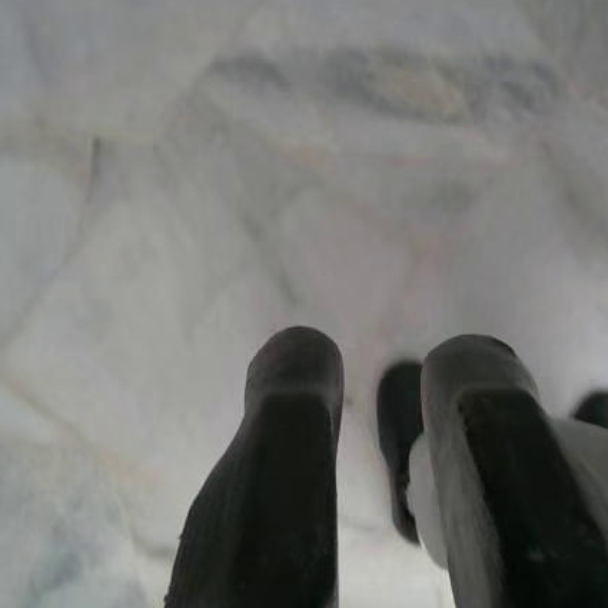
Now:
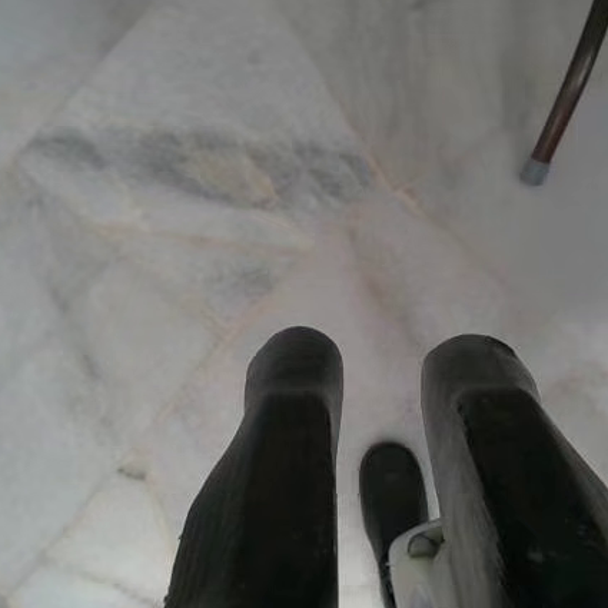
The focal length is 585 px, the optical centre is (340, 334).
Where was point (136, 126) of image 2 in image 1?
[320, 45]
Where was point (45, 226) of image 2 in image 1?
[231, 152]
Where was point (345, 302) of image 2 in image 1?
[544, 214]
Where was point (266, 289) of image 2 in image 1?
[464, 205]
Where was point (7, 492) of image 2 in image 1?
[209, 426]
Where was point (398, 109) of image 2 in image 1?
[585, 17]
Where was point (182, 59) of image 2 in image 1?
out of view
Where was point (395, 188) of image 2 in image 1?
[587, 97]
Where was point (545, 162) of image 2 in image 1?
out of view
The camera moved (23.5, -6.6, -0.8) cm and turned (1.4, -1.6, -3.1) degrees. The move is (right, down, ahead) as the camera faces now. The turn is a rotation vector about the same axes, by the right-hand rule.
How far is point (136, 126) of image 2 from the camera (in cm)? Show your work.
In image 1: (320, 45)
Lens distortion: small
Corrected for the turn = (320, 45) rotated by (-1.4, 1.6, 3.1) degrees = (352, 62)
Disparity in x = 352 − 136 = 216 px
Pixels from centre = 352 − 340 = 12 px
Depth = (focal length × move right − pixels from centre × move ahead) ÷ disparity = (585 × 23.5 − 12 × (-0.8)) ÷ 216 = (13747.5 − (-9.6)) ÷ 216 = 13757.1 ÷ 216 = 63.7 cm
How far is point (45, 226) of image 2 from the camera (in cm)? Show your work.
In image 1: (231, 152)
Lens distortion: small
Corrected for the turn = (231, 152) rotated by (-1.4, 1.6, 3.1) degrees = (258, 163)
Disparity in x = 258 − 45 = 213 px
Pixels from centre = 258 − 340 = -82 px
Depth = (focal length × move right − pixels from centre × move ahead) ÷ disparity = (585 × 23.5 − (-82) × (-0.8)) ÷ 213 = (13747.5 − 65.6) ÷ 213 = 13681.9 ÷ 213 = 64.2 cm
